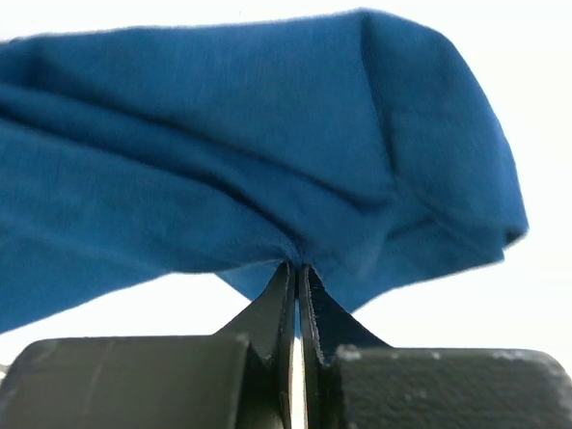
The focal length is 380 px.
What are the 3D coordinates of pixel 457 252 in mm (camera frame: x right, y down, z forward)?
(66, 14, 142)

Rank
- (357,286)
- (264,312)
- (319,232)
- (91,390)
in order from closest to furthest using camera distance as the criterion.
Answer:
(91,390) < (264,312) < (319,232) < (357,286)

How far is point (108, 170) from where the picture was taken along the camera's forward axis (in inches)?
4.87

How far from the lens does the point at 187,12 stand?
12.8 cm

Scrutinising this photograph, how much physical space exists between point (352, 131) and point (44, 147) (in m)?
0.096

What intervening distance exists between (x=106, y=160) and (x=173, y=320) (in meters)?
0.132

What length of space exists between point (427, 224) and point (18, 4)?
162mm

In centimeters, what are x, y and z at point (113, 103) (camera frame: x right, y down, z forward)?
(-5.4, -3.4, 12.0)

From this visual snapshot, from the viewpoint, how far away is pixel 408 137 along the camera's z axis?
0.382ft

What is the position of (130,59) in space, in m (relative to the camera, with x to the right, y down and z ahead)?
(-0.045, -0.045, 0.113)

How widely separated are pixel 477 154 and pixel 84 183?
0.122 metres

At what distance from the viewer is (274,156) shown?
126mm

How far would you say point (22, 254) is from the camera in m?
0.144

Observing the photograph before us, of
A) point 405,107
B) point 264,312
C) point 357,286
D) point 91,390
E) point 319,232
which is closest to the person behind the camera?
point 91,390

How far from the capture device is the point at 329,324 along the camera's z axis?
0.084 m

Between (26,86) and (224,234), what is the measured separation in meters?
0.077

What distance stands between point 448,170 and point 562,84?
0.053m

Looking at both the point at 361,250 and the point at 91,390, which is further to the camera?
the point at 361,250

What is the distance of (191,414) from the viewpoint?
0.029 meters

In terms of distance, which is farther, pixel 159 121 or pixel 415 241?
pixel 415 241

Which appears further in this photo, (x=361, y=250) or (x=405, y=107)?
(x=361, y=250)

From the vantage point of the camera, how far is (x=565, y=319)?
0.184m

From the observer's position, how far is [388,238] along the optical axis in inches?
5.85
